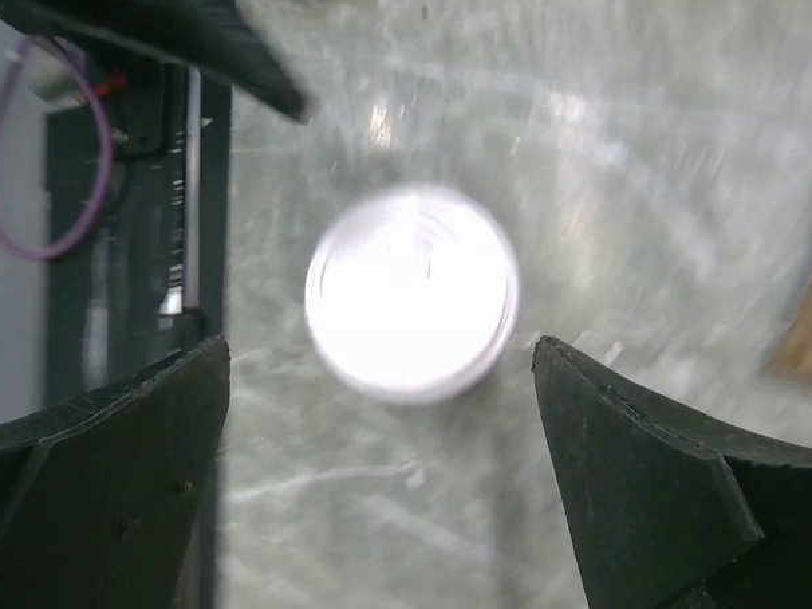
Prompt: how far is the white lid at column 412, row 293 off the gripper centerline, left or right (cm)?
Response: 1.0 right

